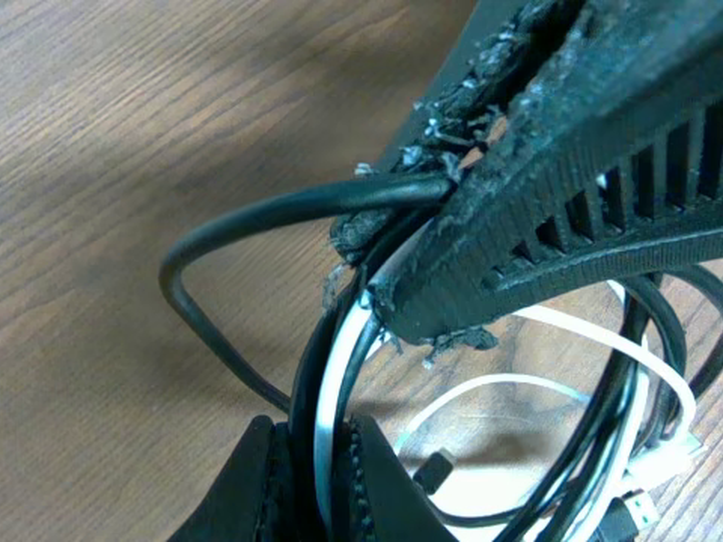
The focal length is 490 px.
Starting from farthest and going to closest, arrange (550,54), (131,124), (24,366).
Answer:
(131,124), (24,366), (550,54)

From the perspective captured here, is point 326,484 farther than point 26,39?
No

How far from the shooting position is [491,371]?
274mm

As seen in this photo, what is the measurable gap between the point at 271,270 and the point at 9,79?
0.767 feet

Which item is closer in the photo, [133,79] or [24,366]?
[24,366]

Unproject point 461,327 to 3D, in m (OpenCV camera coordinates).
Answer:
(0.017, 0.010, 0.084)

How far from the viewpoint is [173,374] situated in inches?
10.36

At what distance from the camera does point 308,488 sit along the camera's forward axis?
0.082 meters

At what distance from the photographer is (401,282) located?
7.6 cm

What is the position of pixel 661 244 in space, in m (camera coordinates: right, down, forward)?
(0.047, -0.004, 0.080)

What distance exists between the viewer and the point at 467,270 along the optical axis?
74mm

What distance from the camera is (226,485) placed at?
2.56 inches

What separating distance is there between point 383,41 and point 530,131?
30.6 centimetres

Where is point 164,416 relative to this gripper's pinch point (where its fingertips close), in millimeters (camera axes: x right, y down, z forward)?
(-97, 45, 162)

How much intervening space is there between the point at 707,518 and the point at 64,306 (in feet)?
1.182

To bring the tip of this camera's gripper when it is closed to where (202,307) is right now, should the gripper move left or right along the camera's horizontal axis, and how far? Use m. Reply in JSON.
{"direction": "left", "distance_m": 0.082}

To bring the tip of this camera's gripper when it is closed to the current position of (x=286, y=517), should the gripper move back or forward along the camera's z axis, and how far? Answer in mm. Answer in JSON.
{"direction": "back", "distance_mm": 20}

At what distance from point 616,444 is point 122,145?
30.6 cm

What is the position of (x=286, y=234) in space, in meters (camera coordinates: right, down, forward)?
(-0.045, -0.022, 0.291)

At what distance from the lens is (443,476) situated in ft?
0.834

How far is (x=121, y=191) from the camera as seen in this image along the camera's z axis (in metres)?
0.294

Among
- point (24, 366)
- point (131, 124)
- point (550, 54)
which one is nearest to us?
point (550, 54)

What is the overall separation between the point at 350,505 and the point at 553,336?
0.236m

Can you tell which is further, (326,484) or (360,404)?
(360,404)

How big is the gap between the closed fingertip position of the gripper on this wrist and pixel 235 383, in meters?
0.181

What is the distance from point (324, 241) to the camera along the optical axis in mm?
291

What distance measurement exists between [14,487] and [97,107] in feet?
0.770
